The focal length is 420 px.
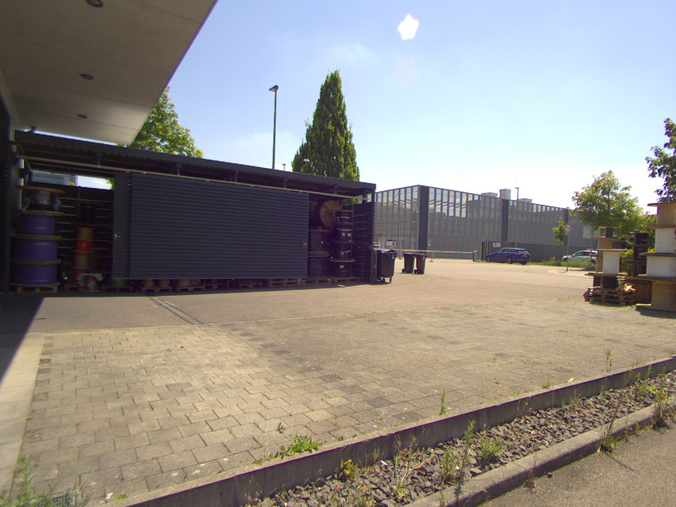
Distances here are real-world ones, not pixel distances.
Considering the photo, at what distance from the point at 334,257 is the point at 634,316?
363 inches

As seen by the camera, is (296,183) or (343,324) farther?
(296,183)

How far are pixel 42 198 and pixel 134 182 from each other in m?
2.12

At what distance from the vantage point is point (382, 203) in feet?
197

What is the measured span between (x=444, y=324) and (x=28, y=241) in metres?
10.1

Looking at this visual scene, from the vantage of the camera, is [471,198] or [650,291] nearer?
[650,291]

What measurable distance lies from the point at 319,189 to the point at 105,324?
440 inches

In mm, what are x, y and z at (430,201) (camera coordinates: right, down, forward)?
(12204, -6598, 55332)

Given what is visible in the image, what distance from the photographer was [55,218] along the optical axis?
1343cm

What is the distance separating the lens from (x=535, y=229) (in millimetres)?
68117

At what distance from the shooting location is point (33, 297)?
9183 mm

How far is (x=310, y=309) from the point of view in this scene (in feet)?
27.4

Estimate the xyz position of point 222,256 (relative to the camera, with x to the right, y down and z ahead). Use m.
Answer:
(-3.44, 0.10, 12.62)

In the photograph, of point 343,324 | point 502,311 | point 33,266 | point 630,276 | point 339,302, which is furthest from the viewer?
point 630,276

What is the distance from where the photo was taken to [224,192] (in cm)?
1254

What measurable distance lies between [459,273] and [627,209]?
18.3 m

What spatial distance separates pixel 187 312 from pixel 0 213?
615cm

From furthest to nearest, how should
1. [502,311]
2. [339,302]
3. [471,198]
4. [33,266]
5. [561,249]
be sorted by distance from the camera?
[471,198] → [561,249] → [33,266] → [339,302] → [502,311]

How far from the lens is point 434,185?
55537 millimetres

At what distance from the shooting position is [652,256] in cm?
1058

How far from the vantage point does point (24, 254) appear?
10.4 metres

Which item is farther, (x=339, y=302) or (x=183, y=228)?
(x=183, y=228)

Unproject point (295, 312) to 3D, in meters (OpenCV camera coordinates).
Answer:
(-0.81, 1.07, 7.86)
